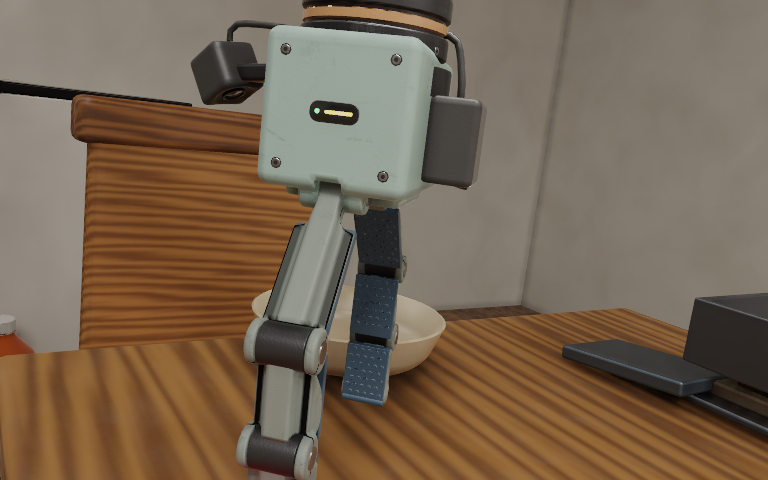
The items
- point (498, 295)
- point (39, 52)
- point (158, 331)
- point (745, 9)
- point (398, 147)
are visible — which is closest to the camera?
point (398, 147)

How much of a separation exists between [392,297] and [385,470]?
13.6 centimetres

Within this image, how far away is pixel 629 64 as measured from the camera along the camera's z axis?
3.237m

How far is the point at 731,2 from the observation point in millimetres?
2811

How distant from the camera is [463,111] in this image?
10.45 inches

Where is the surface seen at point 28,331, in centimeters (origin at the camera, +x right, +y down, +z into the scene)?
(-100.3, 25.8, 187.1)

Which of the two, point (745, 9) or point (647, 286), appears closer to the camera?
point (745, 9)

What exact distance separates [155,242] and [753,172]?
2.530m

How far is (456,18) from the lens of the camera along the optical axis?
3.199m

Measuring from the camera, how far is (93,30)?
2.384 meters

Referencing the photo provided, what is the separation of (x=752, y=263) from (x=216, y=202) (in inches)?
95.38

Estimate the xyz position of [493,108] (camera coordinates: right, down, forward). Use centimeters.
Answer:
(56.7, -68.1, 343.7)

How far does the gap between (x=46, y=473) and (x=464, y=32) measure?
3.135 metres

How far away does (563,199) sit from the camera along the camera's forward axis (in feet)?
11.758

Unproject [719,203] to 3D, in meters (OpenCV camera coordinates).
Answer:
(1.442, -0.157, 2.851)

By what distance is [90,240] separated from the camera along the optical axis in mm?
1014

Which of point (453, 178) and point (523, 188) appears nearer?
point (453, 178)

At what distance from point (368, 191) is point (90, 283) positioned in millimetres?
904

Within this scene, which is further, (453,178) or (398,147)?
(453,178)

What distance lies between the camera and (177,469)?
404 mm

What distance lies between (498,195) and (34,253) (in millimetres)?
2374

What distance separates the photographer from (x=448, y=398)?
22.07 inches

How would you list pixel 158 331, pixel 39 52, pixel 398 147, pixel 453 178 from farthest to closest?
pixel 39 52 > pixel 158 331 > pixel 453 178 > pixel 398 147
